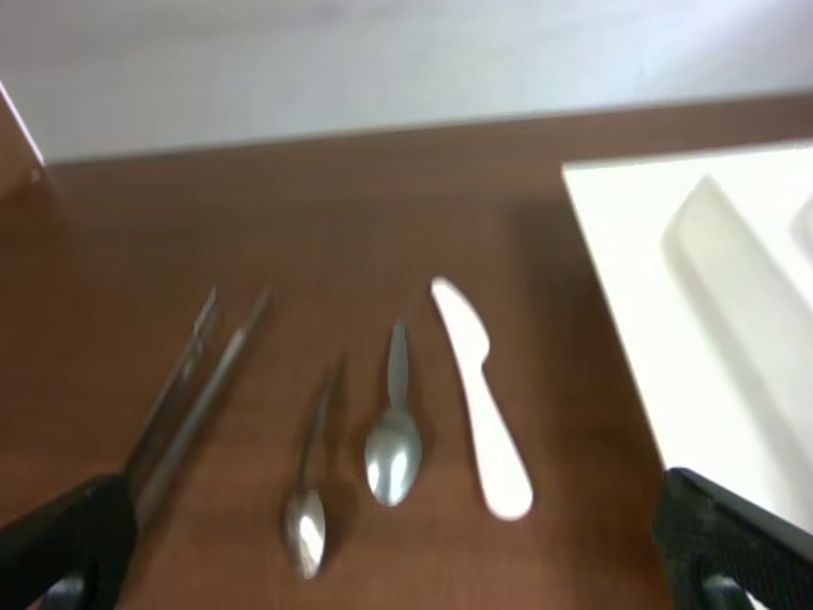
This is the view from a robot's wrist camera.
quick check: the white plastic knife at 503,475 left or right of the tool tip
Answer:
right
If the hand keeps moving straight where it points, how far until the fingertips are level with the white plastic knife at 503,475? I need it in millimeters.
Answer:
133
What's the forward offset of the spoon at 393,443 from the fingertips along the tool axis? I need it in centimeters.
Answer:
14.6
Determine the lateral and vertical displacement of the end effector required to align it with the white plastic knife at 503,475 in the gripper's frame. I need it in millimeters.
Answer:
52 right, then 119 down
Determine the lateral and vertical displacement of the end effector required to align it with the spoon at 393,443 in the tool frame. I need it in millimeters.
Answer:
2 left, then 110 down
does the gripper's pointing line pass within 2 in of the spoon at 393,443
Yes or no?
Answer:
No
